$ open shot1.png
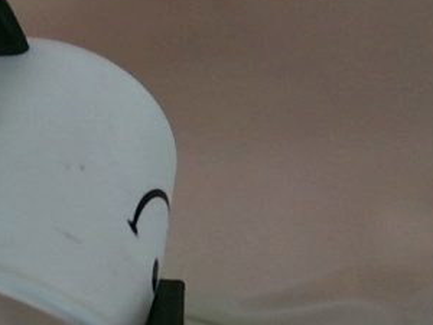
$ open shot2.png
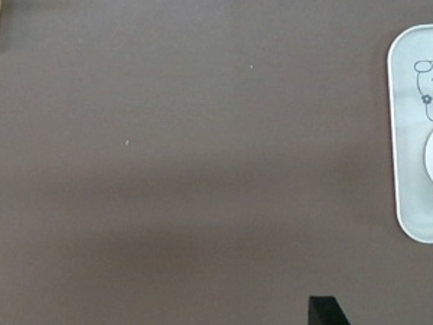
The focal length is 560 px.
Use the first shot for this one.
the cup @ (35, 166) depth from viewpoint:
0.124 metres.
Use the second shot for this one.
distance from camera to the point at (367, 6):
0.545 metres.
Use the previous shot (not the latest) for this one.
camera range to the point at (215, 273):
0.660 metres.
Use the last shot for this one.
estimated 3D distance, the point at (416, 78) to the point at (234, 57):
0.182 metres.
